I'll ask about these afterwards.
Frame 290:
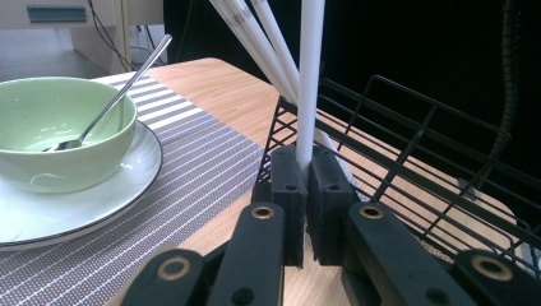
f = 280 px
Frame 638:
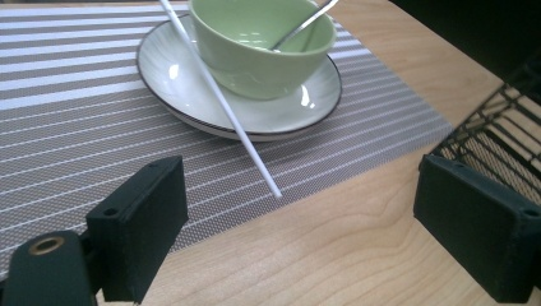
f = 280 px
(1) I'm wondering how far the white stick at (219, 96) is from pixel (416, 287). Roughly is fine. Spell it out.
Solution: One hundred eighty-nine millimetres
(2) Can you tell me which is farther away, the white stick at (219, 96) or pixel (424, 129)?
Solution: Pixel (424, 129)
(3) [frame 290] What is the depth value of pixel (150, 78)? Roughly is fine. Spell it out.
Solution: Four hundred fifty-five millimetres
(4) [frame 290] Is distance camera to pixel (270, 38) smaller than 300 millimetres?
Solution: Yes
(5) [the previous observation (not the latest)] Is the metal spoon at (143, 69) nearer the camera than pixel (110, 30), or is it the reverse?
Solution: The metal spoon at (143, 69)
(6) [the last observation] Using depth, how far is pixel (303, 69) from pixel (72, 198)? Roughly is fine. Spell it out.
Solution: One hundred eighty millimetres
